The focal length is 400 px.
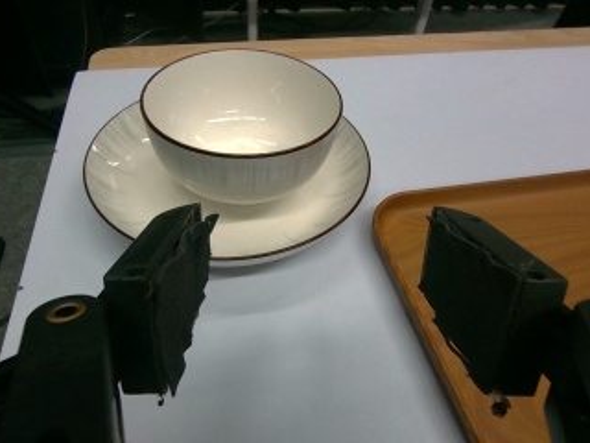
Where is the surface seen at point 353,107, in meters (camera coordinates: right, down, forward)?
(0.052, -0.102, 0.363)

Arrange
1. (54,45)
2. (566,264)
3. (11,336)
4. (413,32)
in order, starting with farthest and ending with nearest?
(413,32), (54,45), (566,264), (11,336)

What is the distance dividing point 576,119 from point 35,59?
140.0cm

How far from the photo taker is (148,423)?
0.17m

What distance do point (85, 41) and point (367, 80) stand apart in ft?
3.70

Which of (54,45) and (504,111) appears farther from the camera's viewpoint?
(54,45)

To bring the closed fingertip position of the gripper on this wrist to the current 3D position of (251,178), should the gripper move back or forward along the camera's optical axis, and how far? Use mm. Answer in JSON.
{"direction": "forward", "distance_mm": 89}

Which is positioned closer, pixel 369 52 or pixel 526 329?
pixel 526 329

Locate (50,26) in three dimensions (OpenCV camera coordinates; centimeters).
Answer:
(-72.3, -57.6, 114.7)

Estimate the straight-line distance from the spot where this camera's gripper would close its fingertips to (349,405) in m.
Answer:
0.11

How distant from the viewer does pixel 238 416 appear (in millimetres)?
180

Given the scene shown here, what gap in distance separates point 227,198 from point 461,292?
0.15 m

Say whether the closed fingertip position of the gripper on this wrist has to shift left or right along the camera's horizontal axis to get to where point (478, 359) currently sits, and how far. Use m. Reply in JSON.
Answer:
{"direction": "right", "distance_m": 0.032}

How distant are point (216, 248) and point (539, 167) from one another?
0.26m

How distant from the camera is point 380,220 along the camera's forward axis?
0.26 m

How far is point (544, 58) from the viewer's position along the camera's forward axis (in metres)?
0.47

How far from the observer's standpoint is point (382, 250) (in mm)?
237

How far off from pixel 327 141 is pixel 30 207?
1139mm

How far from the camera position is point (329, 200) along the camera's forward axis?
26.5cm

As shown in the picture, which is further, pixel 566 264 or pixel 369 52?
pixel 369 52

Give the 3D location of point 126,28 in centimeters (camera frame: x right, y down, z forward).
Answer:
(-75.3, -86.0, 174.8)

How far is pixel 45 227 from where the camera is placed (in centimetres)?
24.5

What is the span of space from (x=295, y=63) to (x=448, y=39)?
0.36 m

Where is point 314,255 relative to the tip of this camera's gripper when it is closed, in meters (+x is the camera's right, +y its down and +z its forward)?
(0.007, 0.013, 0.131)

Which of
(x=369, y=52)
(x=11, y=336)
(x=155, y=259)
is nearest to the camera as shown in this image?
(x=155, y=259)

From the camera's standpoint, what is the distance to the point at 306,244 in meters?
0.21

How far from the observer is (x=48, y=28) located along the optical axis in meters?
1.15
